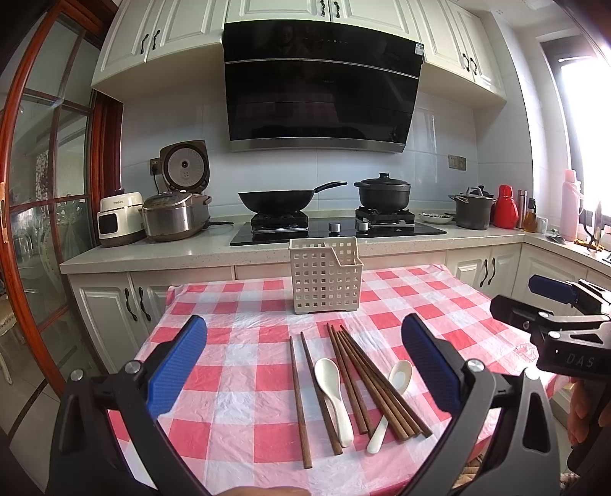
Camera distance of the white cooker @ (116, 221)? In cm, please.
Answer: 75.6 centimeters
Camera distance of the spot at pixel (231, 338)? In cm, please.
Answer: 40.7 centimeters
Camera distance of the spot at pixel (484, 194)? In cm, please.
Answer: 94.9 centimeters
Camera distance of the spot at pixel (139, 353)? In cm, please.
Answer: 33.2 centimeters
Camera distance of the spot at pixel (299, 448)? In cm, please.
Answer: 19.7 centimeters
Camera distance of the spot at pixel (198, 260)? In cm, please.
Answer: 63.4 centimeters
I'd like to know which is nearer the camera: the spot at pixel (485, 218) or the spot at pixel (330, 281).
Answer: The spot at pixel (330, 281)
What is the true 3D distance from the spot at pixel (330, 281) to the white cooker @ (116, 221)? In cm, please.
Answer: 91.1 centimeters
